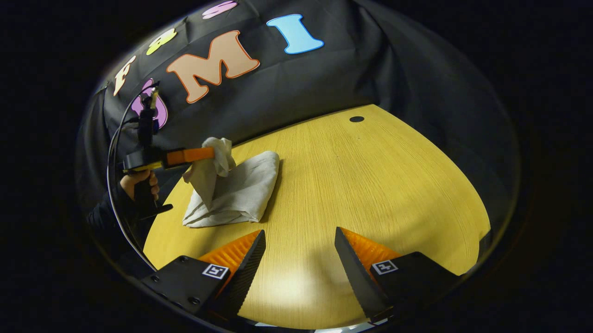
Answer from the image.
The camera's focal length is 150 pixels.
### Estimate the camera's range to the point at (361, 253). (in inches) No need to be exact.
Approximately 3 in

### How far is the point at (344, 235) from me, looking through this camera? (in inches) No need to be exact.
Approximately 5 in

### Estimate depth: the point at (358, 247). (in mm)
Approximately 96 mm

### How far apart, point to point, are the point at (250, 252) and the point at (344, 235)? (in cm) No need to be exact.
Approximately 8 cm

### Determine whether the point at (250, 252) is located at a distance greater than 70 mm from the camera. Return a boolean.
True

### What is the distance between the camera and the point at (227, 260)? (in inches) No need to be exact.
Approximately 3 in

